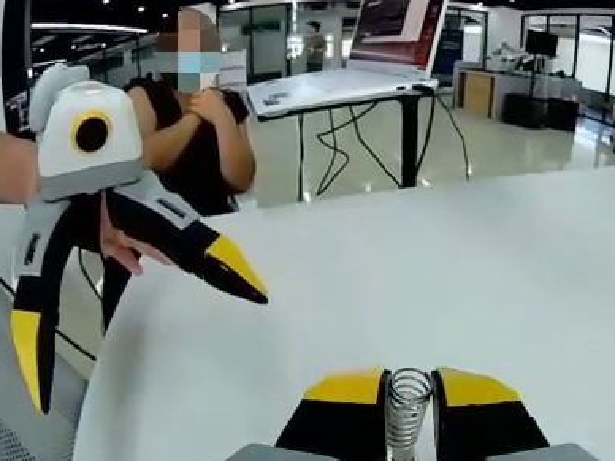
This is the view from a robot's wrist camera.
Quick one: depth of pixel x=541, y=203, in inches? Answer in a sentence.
Pixel x=541, y=203 lies at roughly 16.2 in from the camera.
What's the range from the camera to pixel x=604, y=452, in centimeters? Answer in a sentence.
In camera coordinates, pixel x=604, y=452 has a depth of 10.7 cm.
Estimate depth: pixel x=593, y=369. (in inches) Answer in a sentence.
From where the picture was taken, pixel x=593, y=369 is about 6.4 in away.
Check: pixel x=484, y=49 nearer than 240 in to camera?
Yes.
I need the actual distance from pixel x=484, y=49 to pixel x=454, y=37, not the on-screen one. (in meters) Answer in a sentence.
Measured in 3D, the distance from pixel x=484, y=49 to pixel x=454, y=37 is 0.532 m.
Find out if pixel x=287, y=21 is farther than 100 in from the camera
Yes.
